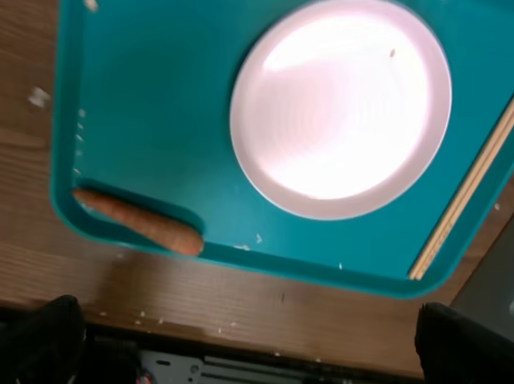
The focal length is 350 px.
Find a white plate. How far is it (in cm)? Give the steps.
Location: (342, 100)
Opposite edges: (231, 108), (449, 108)
Apparent size = 449 − 231 = 218 px
Physical size ≈ 19.0 cm
Depth = focal length × physical size / apparent size = 350 × 19.0 / 218 = 30.5 cm
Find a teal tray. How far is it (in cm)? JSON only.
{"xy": [153, 51], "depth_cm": 28.1}
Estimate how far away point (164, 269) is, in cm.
37.1
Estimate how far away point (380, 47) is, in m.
0.288
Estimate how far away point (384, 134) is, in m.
0.320
